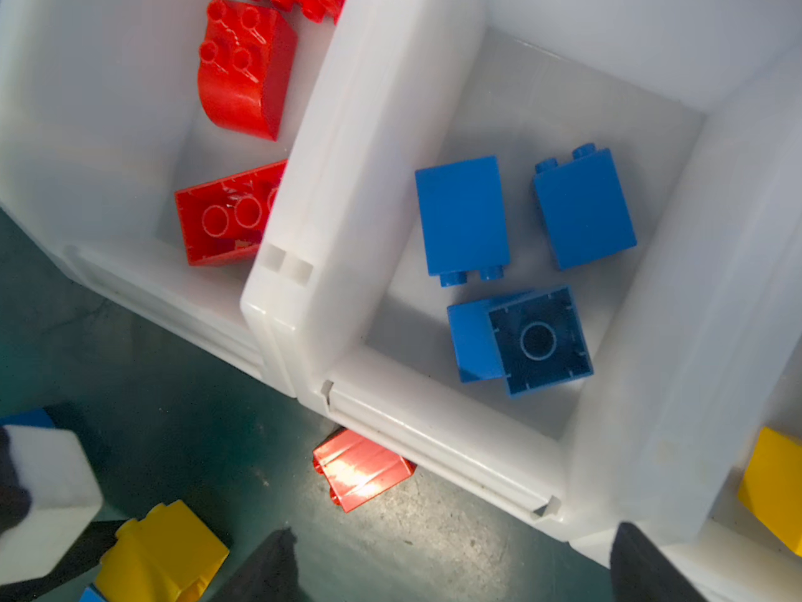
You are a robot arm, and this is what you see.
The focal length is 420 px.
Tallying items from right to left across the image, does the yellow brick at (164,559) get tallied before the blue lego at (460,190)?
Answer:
no
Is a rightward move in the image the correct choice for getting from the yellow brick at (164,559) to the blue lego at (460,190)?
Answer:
yes
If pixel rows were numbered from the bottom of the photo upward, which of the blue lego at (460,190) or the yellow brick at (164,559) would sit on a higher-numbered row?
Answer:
the blue lego
